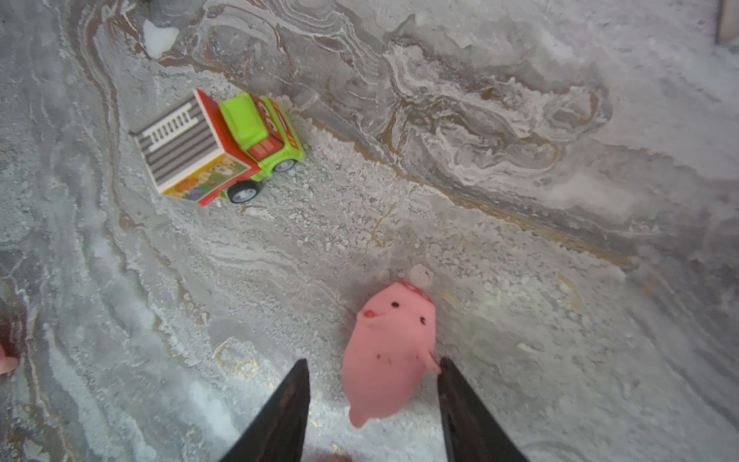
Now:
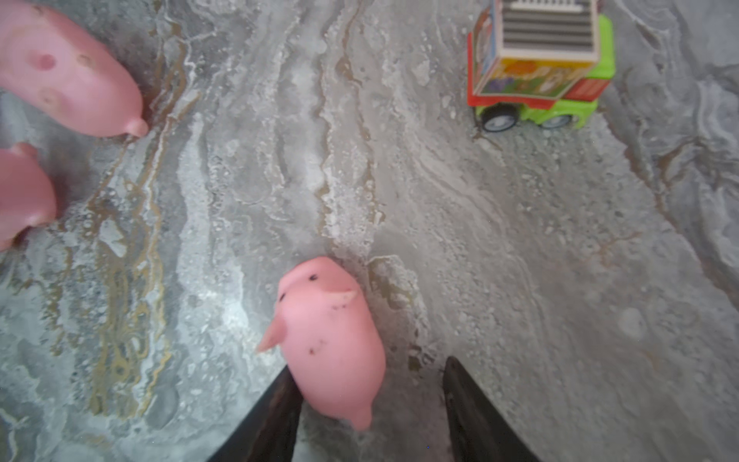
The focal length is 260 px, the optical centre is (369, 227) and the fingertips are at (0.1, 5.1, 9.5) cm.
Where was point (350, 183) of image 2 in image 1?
[172, 305]
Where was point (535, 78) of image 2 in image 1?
[209, 177]
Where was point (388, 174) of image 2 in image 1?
[195, 280]
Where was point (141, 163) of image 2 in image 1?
[26, 386]
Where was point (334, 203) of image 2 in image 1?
[169, 327]
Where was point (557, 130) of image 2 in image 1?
[298, 165]
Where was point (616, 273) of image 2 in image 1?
[391, 246]
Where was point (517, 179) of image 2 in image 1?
[287, 222]
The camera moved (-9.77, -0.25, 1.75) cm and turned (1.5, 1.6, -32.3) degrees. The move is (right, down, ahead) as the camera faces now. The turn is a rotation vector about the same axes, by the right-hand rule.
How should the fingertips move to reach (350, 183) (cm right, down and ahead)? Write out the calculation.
In image 1: (172, 305)
Lens distortion: small
Without the rotation = (172, 305) rotated by (-1.5, -1.6, 32.3) degrees = (147, 191)
Shift in x = 147 - 350 = -203 px
Pixels from centre = 147 - 369 = -222 px
Depth = (focal length × move right - pixels from centre × move ahead) / shift = (260 × (-9.77) - (-222) × 1.75) / (-203) = (-2540.2 - (-388.5)) / (-203) = -2151.7 / (-203) = 10.6 cm
Right of the camera = (x - centre x) × depth / focal length = (350 - 369) × 10.6 / 260 = -0.8 cm
Down from the camera = (y - centre y) × depth / focal length = (183 - 227) × 10.6 / 260 = -1.8 cm
From the fingertips = (right, down, depth) - fingertips = (-0.8, -1.8, 10.6) - (0.1, 5.1, 9.5) = (-0.9, -6.9, 1.1) cm
Between the fingers? no
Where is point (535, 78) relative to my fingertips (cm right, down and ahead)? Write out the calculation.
In image 1: (209, 177)
Lens distortion: small
Without the rotation = (209, 177) rotated by (-1.5, -1.6, 32.3) degrees = (251, 103)
Shift in x = 251 - 535 = -284 px
Pixels from centre = 251 - 369 = -118 px
Depth = (focal length × move right - pixels from centre × move ahead) / shift = (260 × (-9.77) - (-118) × 1.75) / (-284) = (-2540.2 - (-206.5)) / (-284) = -2333.7 / (-284) = 8.2 cm
Right of the camera ≈ 5.2 cm
Down from the camera ≈ -4.4 cm
From the fingertips = (right, down, depth) - fingertips = (5.2, -4.4, 8.2) - (0.1, 5.1, 9.5) = (5.1, -9.5, -1.3) cm
Between the fingers? no
